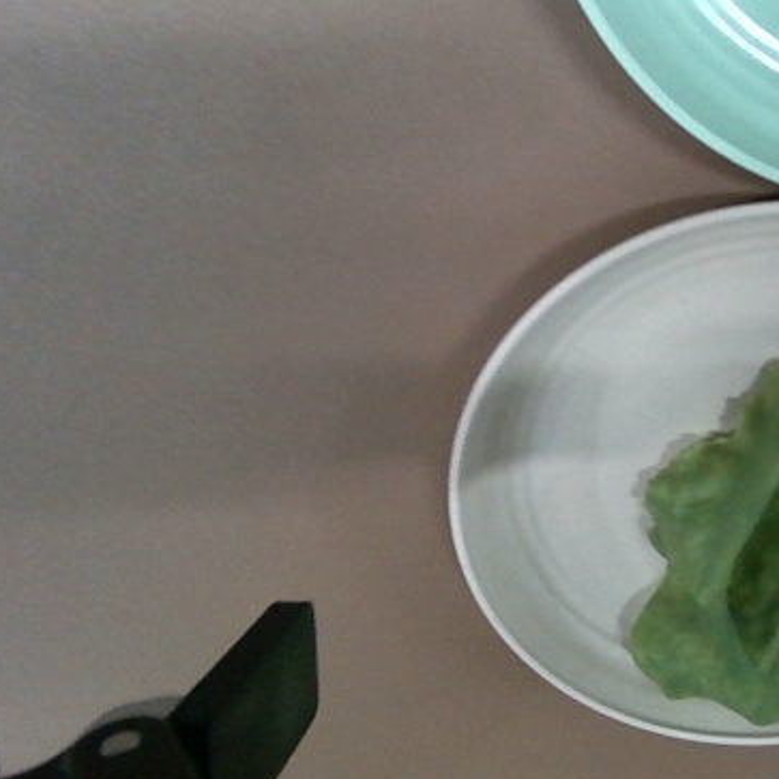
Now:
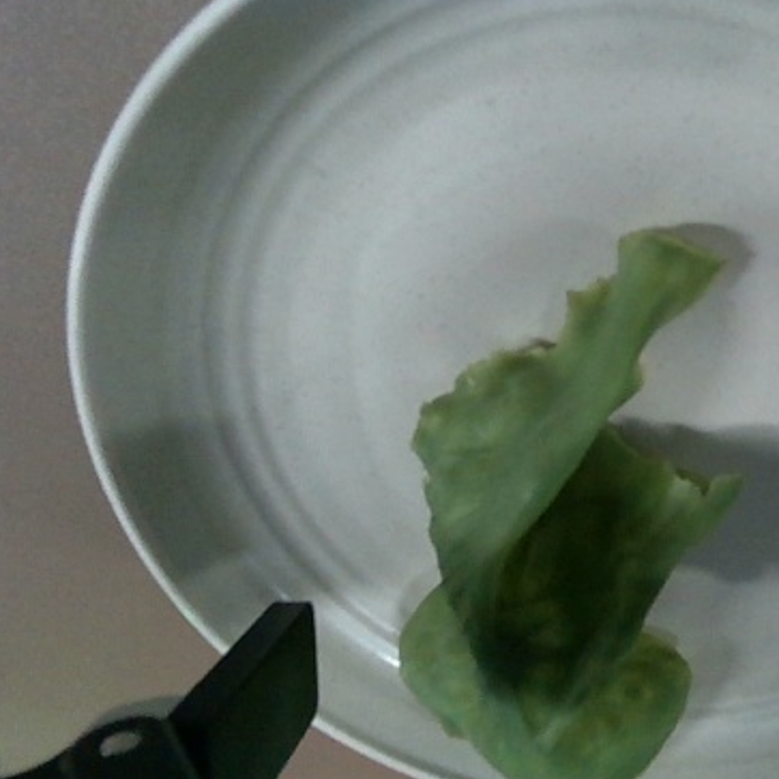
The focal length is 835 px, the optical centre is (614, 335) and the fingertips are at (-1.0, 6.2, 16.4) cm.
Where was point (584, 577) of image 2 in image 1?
[763, 569]
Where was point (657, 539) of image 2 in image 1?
out of view
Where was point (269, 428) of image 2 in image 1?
[537, 510]
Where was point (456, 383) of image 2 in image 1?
[669, 465]
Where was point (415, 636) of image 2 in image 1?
[645, 630]
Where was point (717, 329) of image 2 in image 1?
out of view
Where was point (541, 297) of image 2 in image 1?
[716, 406]
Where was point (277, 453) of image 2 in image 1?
[541, 525]
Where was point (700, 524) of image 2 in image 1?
out of view
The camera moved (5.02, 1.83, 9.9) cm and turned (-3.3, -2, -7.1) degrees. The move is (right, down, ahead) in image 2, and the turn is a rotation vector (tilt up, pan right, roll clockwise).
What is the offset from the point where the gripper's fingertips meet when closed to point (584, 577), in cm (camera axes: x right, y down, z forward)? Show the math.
In image 1: (763, 569)
Lens distortion: small
Without the rotation = (763, 569) rotated by (3.3, 2, 7.1) degrees = (764, 537)
Parallax in x = 764 − 584 = 180 px
Pixels from centre = 764 − 614 = 150 px
Depth = (focal length × move right − pixels from centre × move ahead) / parallax = (835 × 5.02 − 150 × 9.9) / 180 = (4191.7 − 1485) / 180 = 2706.7 / 180 = 15.0 cm
Right of the camera = (x − centre x) × depth / focal length = (584 − 614) × 15.0 / 835 = -0.5 cm
Down from the camera = (y − centre y) × depth / focal length = (577 − 335) × 15.0 / 835 = 4.3 cm
Offset = (right, down, depth) − fingertips = (-0.5, 4.3, 15.0) − (-1.0, 6.2, 16.4) = (0.5, -1.9, -1.4) cm
Is that point where the fingertips would close? no
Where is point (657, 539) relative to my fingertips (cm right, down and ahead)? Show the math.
In image 1: out of view, so can't triangulate
Estimated depth ≈ 14.4 cm
Right of the camera = (x − centre x) × depth / focal length = (657 − 614) × 14.4 / 835 = 0.7 cm
Down from the camera = (y − centre y) × depth / focal length = (539 − 335) × 14.4 / 835 = 3.5 cm
Offset = (right, down, depth) − fingertips = (0.7, 3.5, 14.4) − (-1.0, 6.2, 16.4) = (1.7, -2.7, -2.0) cm
Is that point where the fingertips would close? no
